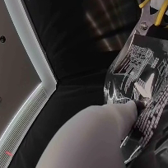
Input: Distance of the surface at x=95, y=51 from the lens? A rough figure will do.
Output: 1.4 m.
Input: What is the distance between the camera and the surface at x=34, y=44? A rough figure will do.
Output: 1.5 m.
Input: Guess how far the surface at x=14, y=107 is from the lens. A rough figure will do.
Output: 1.3 m.
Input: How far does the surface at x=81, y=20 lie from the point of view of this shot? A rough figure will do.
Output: 1.2 m.
